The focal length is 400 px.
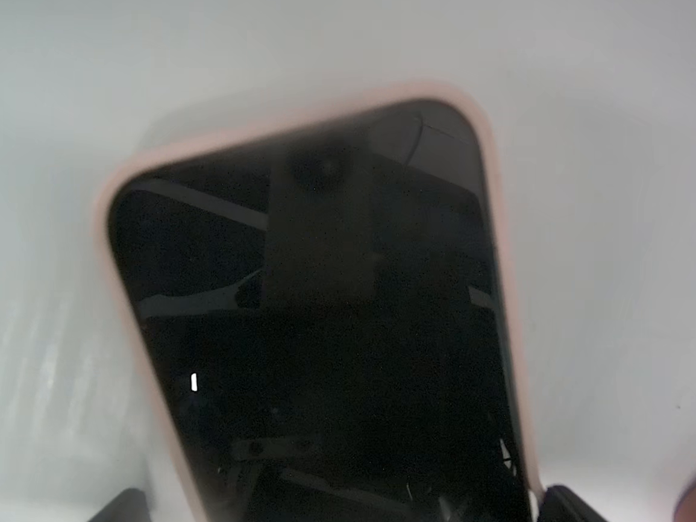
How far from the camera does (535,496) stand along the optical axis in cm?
9.7

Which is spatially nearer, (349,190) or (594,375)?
(349,190)

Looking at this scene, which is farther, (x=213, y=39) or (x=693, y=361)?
(x=693, y=361)

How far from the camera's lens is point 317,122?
0.08 metres

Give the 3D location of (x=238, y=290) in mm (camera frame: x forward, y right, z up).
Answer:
(79, -22, -5)

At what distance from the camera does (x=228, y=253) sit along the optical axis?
0.08 m

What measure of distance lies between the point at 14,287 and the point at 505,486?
115mm

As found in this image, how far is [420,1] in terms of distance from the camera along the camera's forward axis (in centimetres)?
7.6

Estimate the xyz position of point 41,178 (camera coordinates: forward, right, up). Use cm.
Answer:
(7.8, -5.9, 1.5)

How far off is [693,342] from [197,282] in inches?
4.46

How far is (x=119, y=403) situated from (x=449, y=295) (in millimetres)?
76

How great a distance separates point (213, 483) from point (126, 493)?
17 millimetres

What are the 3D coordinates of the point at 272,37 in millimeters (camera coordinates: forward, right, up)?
(75, -14, 38)

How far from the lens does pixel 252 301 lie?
0.08 meters

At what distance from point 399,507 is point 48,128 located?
105 mm

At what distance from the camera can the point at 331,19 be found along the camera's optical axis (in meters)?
0.08

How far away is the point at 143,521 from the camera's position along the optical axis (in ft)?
0.28

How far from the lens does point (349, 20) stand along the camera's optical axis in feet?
0.25

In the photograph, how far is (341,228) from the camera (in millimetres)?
78

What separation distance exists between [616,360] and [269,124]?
0.09 m

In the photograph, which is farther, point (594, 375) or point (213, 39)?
point (594, 375)
